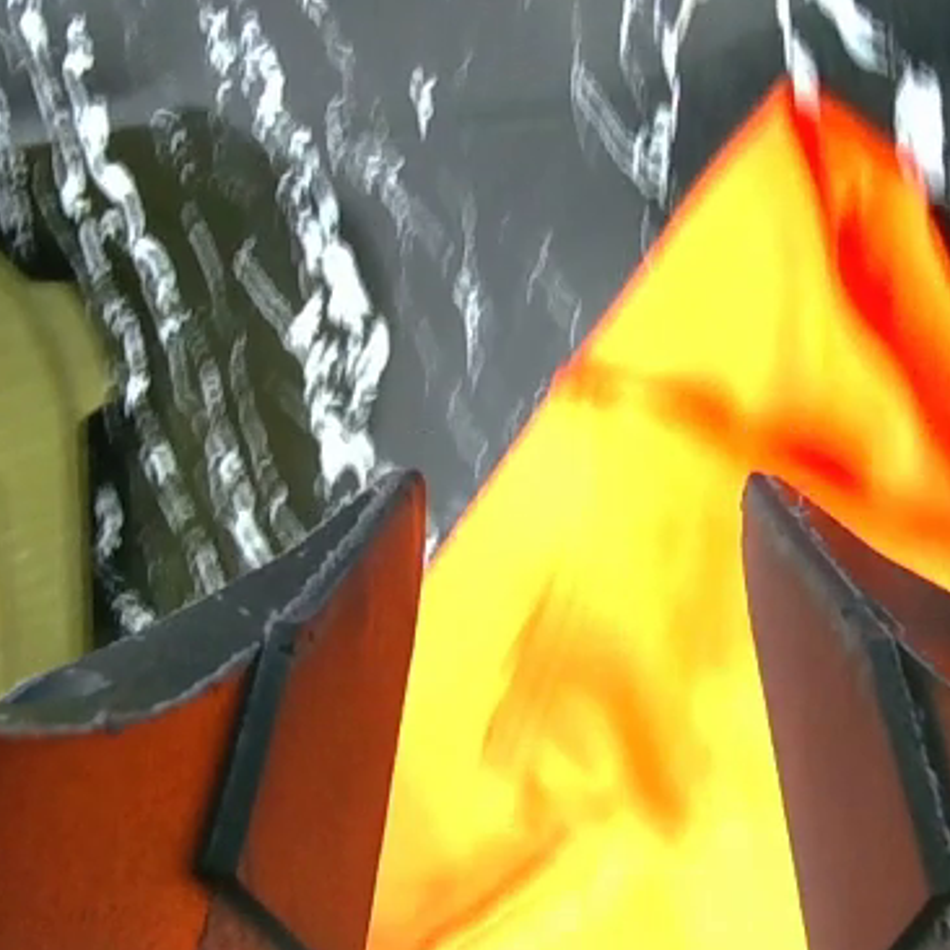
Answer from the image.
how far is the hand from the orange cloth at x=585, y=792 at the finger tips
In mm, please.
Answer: 219 millimeters
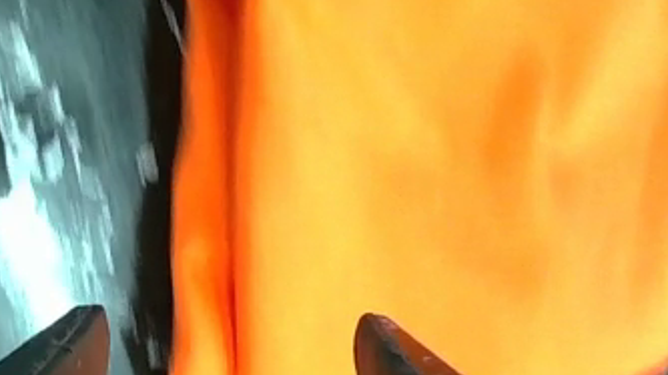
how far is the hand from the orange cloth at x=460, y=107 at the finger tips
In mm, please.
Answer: 123 millimeters
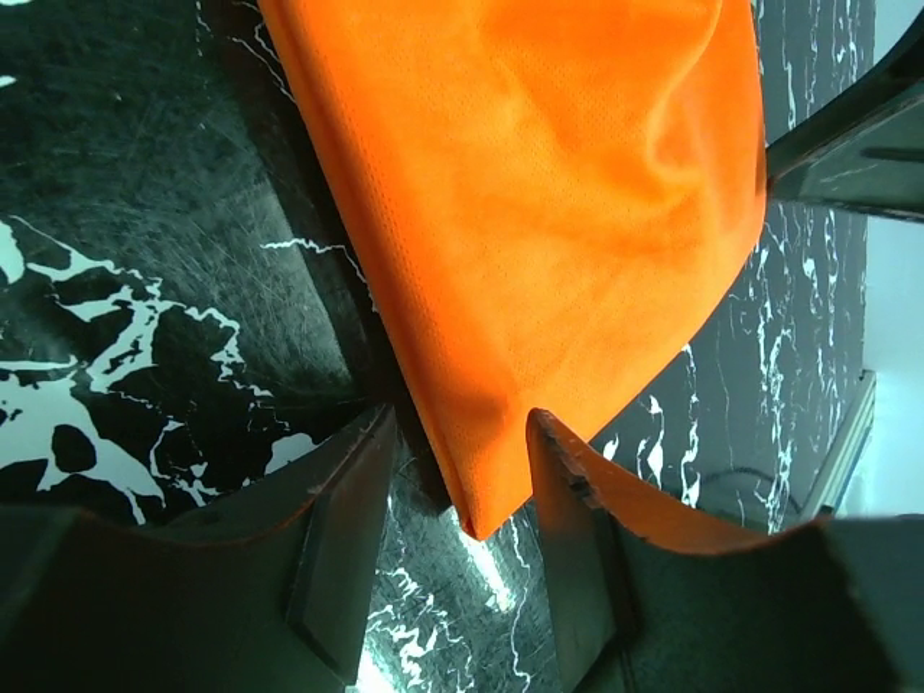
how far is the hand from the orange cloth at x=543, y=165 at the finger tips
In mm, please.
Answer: 79 millimeters
